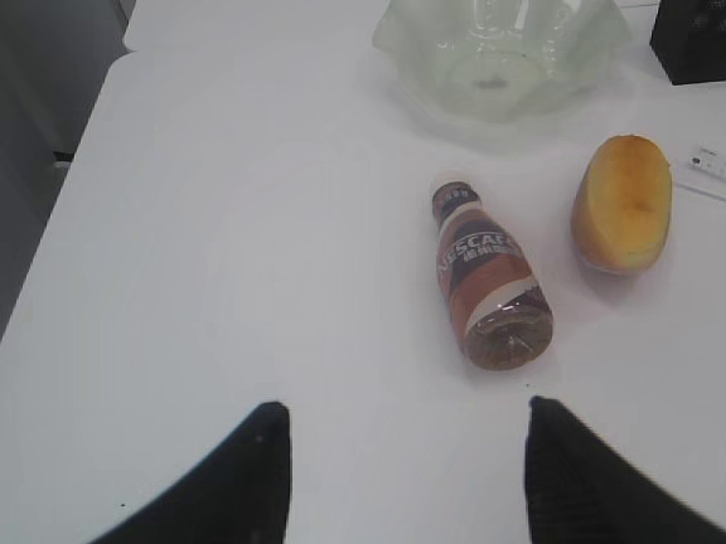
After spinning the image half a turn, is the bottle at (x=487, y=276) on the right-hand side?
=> no
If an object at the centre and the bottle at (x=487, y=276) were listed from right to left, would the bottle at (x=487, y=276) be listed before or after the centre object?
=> before
